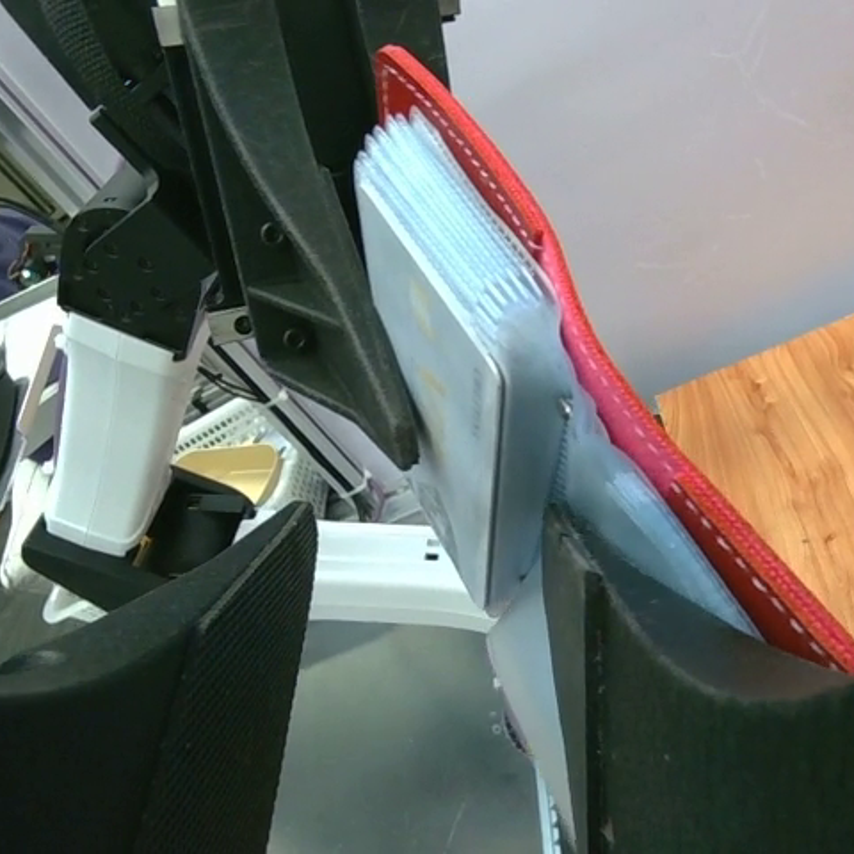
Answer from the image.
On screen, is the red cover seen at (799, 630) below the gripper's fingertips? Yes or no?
Yes
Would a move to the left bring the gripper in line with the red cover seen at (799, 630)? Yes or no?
No
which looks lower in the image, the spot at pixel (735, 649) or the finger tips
The spot at pixel (735, 649)
